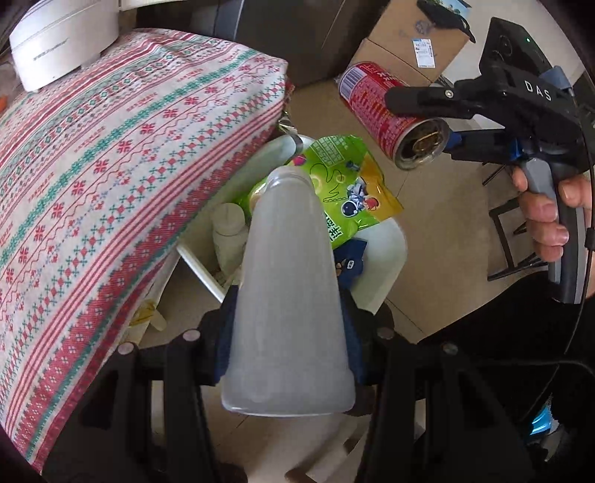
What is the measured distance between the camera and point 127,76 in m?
0.187

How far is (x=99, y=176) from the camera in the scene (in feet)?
0.459

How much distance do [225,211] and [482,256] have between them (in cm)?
108.9

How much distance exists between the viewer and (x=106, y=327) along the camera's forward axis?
0.392 ft

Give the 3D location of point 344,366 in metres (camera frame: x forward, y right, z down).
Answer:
(0.075, 0.022, 0.050)

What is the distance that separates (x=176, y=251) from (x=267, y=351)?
143 millimetres

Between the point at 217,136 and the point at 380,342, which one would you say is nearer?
the point at 380,342

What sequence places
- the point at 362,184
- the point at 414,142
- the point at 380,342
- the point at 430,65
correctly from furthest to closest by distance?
the point at 430,65 > the point at 362,184 > the point at 414,142 > the point at 380,342

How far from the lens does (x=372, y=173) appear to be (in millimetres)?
253

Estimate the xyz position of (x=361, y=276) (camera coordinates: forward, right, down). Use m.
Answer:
(0.311, 0.104, 0.059)

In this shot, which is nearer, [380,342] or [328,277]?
[380,342]

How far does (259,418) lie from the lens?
347 millimetres

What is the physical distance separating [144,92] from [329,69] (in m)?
0.877

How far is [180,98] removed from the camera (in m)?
0.191

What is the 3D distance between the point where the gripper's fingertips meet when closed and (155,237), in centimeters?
10.4

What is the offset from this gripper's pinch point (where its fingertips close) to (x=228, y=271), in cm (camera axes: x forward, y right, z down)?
(14.5, -7.4, 1.1)

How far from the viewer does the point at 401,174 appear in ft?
2.487

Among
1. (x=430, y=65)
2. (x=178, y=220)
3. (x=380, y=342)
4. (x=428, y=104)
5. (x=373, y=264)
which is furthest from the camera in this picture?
(x=430, y=65)

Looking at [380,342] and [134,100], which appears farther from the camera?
[134,100]

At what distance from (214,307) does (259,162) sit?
293mm

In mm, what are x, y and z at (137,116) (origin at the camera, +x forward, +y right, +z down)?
(170, -150, -118)

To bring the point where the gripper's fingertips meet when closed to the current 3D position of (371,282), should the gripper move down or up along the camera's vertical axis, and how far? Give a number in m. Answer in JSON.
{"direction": "down", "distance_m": 0.026}

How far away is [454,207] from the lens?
0.806 metres

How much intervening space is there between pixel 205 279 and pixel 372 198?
211 mm

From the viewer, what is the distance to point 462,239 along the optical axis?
742 millimetres

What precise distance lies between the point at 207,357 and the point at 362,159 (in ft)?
0.819

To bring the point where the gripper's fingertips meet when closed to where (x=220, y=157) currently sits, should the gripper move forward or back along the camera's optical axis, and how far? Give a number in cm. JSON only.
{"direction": "forward", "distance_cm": 5.3}
